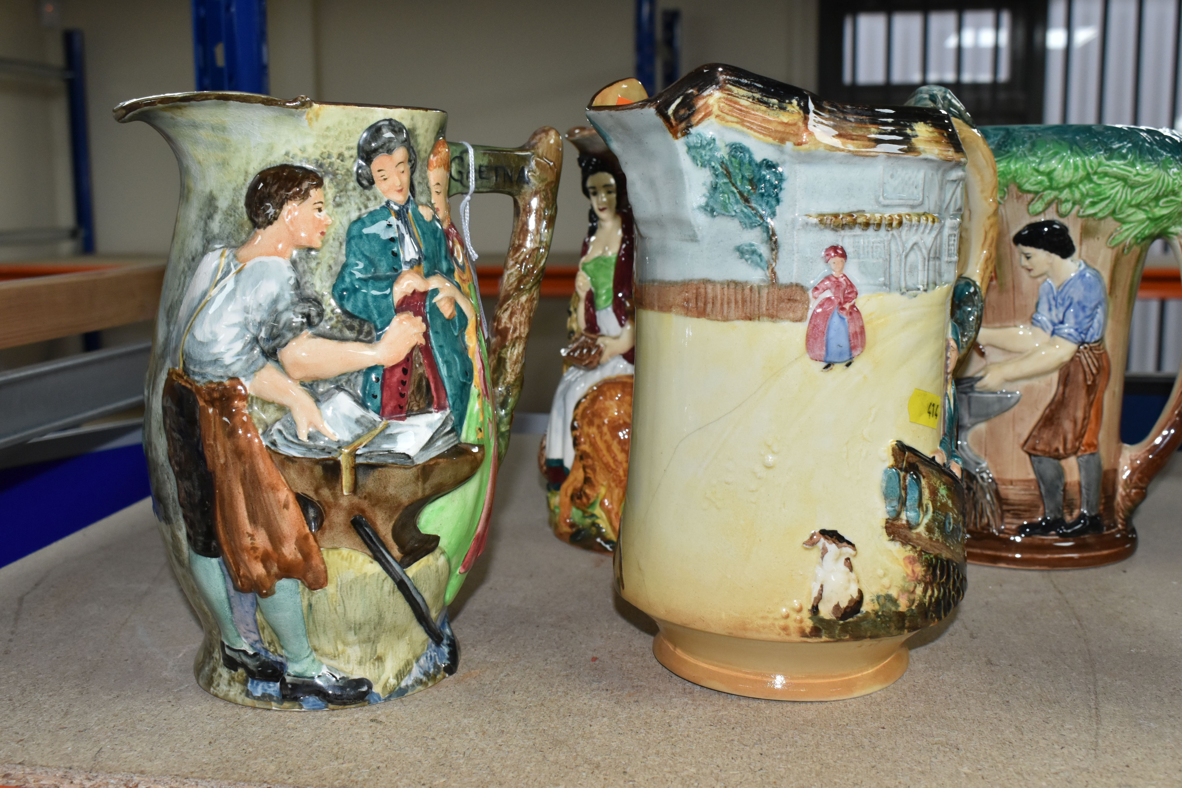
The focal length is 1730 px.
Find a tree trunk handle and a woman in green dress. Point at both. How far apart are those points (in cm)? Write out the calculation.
Tree trunk handle: at (521, 254), depth ≈ 63.3 cm
Woman in green dress: at (596, 356), depth ≈ 76.7 cm
Difference in the image plane ≈ 4.4 cm
Depth difference = 76.7 - 63.3 = 13.4 cm
Straight-line distance = √(difference in the image plane² + depth difference²) = √(4.4² + 13.4²) = 14.1 cm
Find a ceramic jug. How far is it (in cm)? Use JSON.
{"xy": [795, 377], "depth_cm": 55.8}
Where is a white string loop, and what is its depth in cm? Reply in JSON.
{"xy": [466, 202], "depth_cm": 63.5}
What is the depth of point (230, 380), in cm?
55.0
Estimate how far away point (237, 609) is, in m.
0.577
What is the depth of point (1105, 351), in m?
0.712
